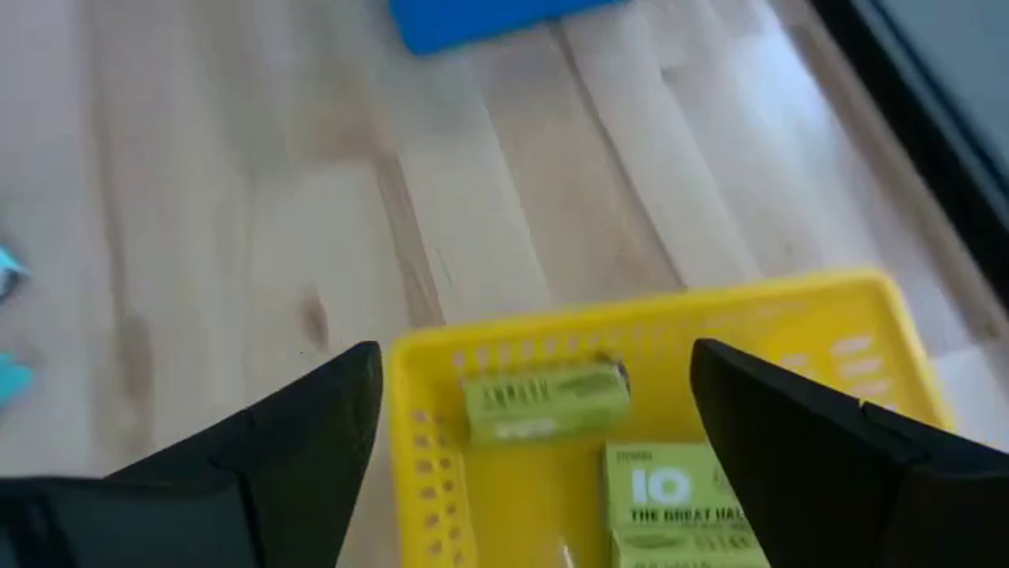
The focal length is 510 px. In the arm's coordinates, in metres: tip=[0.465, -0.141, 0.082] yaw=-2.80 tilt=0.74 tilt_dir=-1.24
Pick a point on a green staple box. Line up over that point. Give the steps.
Green staple box: at (544, 403)
Where the gripper would land: (532, 410)
Offset right in the image ~ 0.004 m
Offset up in the image ~ 0.003 m
Image right, in the arm's axes = (cos(yaw), sin(yaw)) = (cos(-2.80), sin(-2.80)) = (-0.942, -0.335)
Image up, in the arm's axes = (-sin(yaw), cos(yaw)) = (0.335, -0.942)
Move = offset right * image right + offset up * image up = 0.004 * (-0.942, -0.335) + 0.003 * (0.335, -0.942) = (-0.003, -0.004) m
New position = tip + move = (0.465, -0.141) + (-0.003, -0.004) = (0.462, -0.145) m
Length of the move = sqrt((-0.003)**2 + (-0.004)**2) = 0.005 m
Lined up before the move (within 0.02 m)? 0.005 < 0.02, so yes
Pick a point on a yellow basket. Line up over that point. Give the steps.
Yellow basket: at (498, 504)
Where the gripper would land: (532, 410)
Offset right in the image ~ -0.010 m
Offset up in the image ~ -0.027 m
Image right, in the arm's axes = (cos(yaw), sin(yaw)) = (cos(-2.80), sin(-2.80)) = (-0.942, -0.335)
Image up, in the arm's axes = (-sin(yaw), cos(yaw)) = (0.335, -0.942)
Move = offset right * image right + offset up * image up = -0.010 * (-0.942, -0.335) + (-0.027) * (0.335, -0.942) = (0.000, 0.029) m
New position = tip + move = (0.465, -0.141) + (0.000, 0.029) = (0.465, -0.112) m
Length of the move = sqrt(0.000**2 + 0.029**2) = 0.029 m
Lined up before the move (within 0.02 m)? 0.029 >= 0.02, so no
